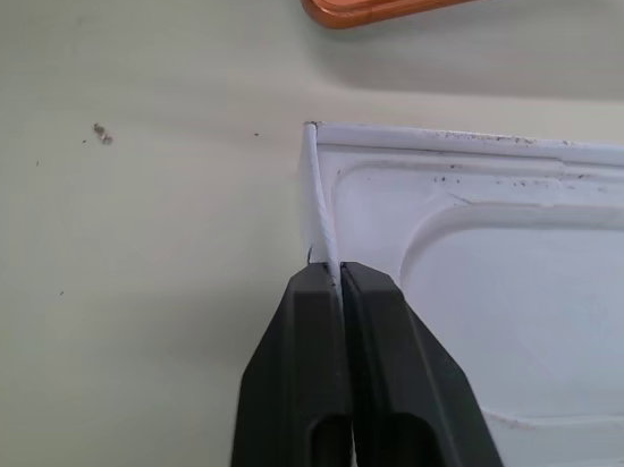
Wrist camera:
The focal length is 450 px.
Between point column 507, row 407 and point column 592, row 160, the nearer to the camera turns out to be point column 507, row 407.
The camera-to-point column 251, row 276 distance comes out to 11.2 cm.
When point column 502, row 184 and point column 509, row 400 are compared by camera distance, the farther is point column 502, row 184.
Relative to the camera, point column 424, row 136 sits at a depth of 11.9 cm.
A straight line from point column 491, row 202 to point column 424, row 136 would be 2.6 cm long.
